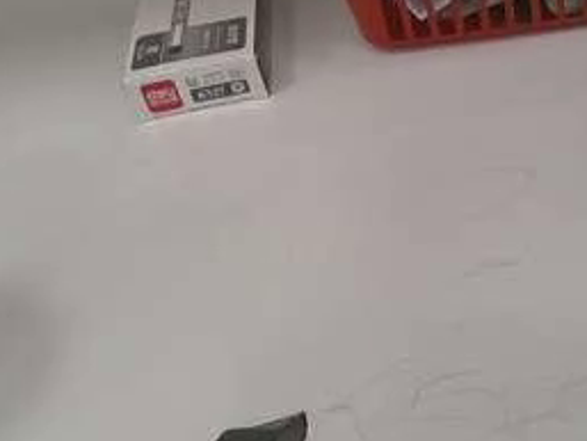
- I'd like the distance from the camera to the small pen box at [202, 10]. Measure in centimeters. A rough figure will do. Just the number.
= 42
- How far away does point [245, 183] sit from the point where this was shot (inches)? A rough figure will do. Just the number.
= 14
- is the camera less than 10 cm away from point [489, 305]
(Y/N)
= N
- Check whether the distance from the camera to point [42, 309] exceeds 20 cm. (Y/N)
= Y
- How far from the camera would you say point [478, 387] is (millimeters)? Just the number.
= 262
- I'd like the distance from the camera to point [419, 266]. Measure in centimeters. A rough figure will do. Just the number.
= 30
